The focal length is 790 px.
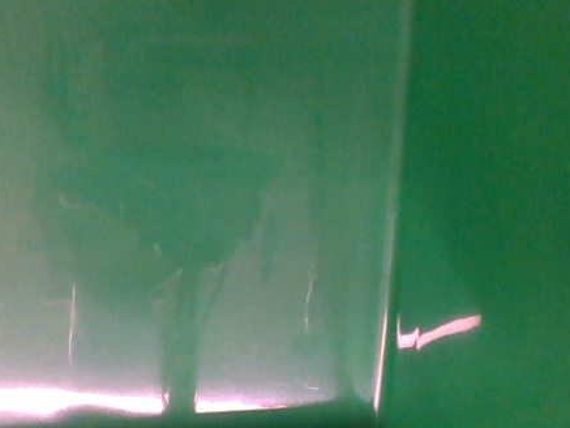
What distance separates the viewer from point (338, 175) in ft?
0.979

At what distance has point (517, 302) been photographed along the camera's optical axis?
0.756ft

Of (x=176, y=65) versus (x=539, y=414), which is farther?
(x=176, y=65)

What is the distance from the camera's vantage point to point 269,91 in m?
0.288

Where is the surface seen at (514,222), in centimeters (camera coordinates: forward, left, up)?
(23.1, -6.6, -0.3)

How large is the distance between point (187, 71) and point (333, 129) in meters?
0.057

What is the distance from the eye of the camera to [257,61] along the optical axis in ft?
0.937

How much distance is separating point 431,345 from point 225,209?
3.53 inches

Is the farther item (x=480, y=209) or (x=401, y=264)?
(x=401, y=264)

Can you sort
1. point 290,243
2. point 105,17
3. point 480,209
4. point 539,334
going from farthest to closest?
point 290,243
point 105,17
point 480,209
point 539,334

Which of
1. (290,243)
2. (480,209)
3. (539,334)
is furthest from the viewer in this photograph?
(290,243)

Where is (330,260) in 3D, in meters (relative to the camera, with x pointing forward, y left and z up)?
(0.305, -0.018, -0.018)

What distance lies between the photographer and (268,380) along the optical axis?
310 mm

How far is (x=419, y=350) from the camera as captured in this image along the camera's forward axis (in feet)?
0.956

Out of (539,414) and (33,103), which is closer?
(539,414)

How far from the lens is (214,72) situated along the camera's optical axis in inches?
11.17

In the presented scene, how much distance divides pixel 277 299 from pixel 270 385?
1.40 inches

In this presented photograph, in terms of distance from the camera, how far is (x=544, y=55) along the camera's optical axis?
0.712ft

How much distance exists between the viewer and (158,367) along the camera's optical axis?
301 mm

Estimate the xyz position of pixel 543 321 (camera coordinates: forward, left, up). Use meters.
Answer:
(0.218, -0.071, -0.030)

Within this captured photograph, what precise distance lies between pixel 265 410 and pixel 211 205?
0.280ft

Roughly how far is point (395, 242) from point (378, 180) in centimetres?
2.5

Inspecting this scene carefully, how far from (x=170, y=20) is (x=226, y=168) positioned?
5.4 cm
